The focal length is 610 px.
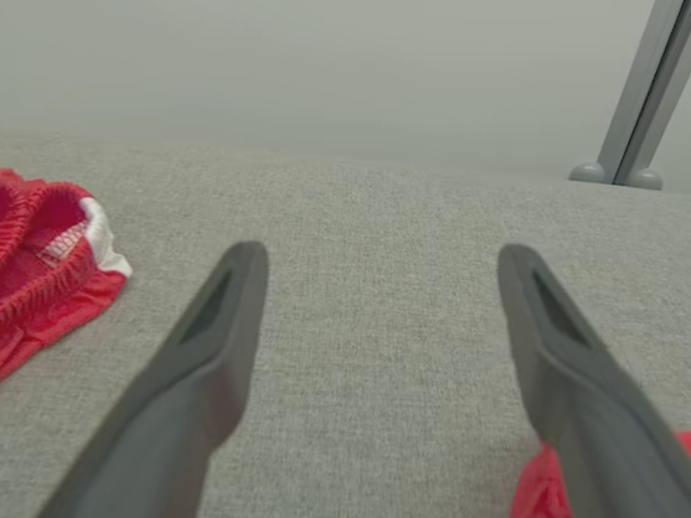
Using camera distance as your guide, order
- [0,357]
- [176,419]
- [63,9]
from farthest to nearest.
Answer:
[63,9] → [0,357] → [176,419]

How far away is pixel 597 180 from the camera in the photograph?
67.9 cm

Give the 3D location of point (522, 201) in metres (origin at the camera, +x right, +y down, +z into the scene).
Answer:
(0.108, -0.035, 0.361)

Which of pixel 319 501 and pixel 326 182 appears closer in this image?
pixel 319 501

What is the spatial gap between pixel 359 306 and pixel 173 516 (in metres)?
0.193

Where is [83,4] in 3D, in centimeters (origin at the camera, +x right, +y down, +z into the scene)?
(-26.1, -25.5, 60.7)

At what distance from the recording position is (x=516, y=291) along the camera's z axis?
0.093 meters

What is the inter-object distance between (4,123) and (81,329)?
562 millimetres

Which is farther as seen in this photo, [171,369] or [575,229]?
[575,229]

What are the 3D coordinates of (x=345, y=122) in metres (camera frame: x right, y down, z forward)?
(0.000, -0.151, 0.662)

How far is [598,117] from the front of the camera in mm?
634

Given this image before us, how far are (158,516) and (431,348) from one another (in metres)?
0.184

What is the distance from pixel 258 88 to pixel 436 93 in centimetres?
19.0

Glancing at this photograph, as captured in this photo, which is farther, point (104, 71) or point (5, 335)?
point (104, 71)

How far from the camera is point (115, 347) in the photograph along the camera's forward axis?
0.772 feet

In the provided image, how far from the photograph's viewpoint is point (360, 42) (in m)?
0.607

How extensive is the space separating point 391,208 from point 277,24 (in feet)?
1.157

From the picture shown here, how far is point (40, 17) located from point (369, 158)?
366mm

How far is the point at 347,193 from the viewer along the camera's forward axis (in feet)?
1.151

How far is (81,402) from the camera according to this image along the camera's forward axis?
8.47 inches

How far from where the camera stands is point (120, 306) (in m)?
0.253

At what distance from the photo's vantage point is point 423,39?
23.59 inches

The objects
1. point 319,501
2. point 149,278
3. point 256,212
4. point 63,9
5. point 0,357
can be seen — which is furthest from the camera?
point 63,9
